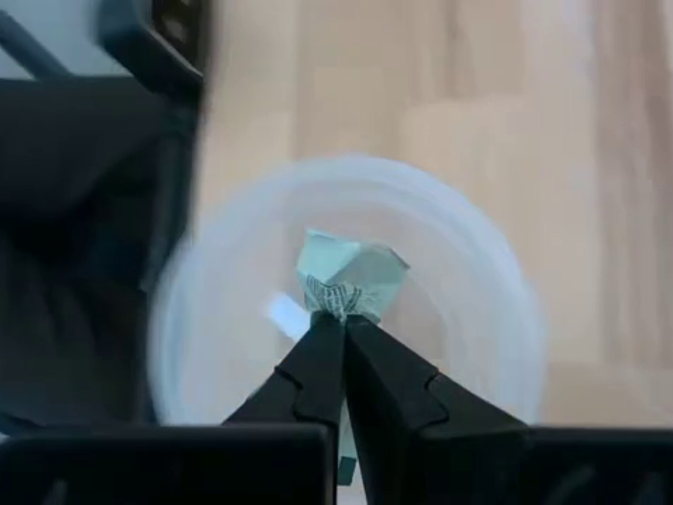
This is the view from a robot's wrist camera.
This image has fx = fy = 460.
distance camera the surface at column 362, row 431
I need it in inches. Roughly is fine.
3in

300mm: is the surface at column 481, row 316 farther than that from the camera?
no

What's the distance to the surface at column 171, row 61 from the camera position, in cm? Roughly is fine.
19cm

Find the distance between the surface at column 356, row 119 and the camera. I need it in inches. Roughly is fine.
8in

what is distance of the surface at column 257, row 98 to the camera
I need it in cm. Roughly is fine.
21cm

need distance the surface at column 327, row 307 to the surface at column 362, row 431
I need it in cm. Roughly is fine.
3cm

